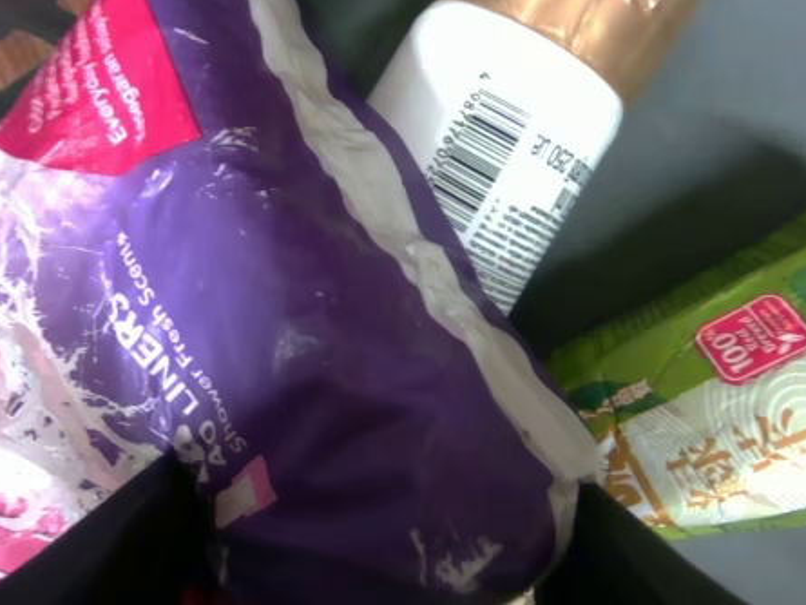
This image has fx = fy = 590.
Only counting the approach direction, the barcode @ (482, 142) is forward of the fingertip plane by four centimetres.
In its own frame, the gripper should go toward the barcode @ (482, 142) by three centimetres to the right and five centimetres up.
In the left-right direction, the pale green packet is displaced from the claw by seven centimetres to the right.
